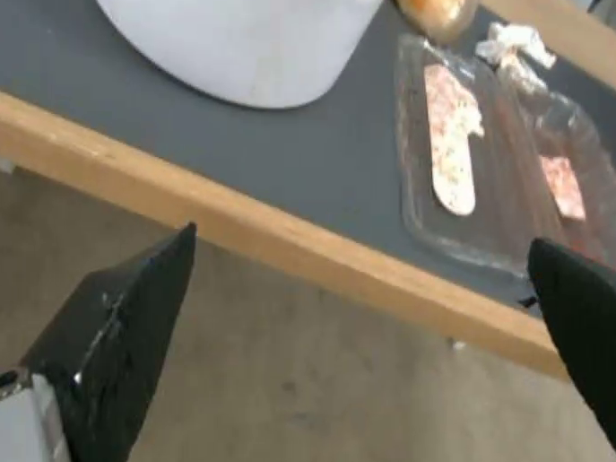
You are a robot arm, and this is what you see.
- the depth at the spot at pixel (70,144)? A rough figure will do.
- around 22 centimeters
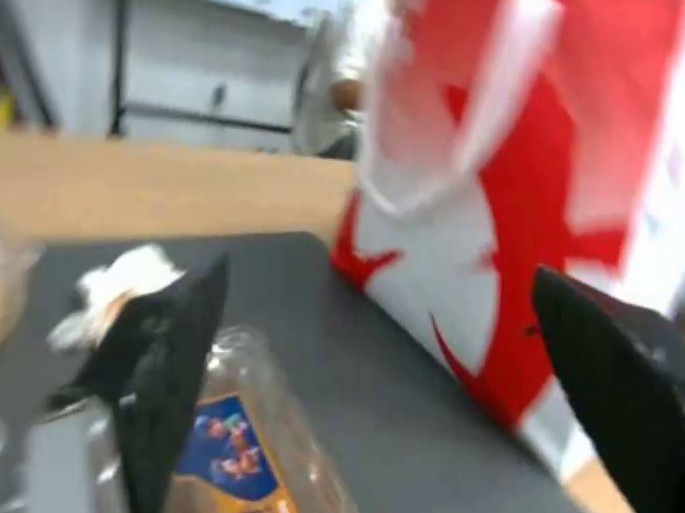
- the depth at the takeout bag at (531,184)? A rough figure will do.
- around 29 centimeters
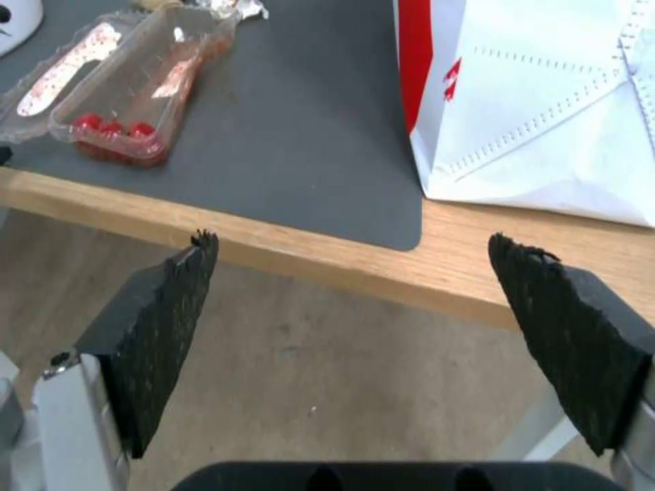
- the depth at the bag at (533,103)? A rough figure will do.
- around 22 centimeters
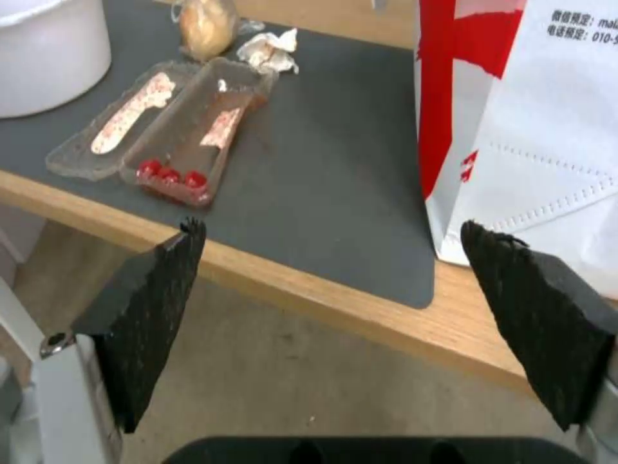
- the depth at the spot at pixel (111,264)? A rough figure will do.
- around 122 centimeters
